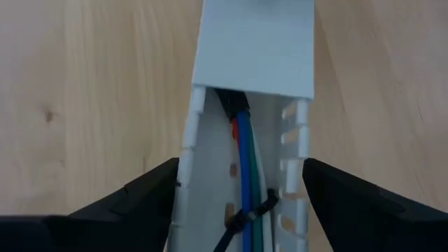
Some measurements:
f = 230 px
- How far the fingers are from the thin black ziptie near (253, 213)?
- 0.03 m
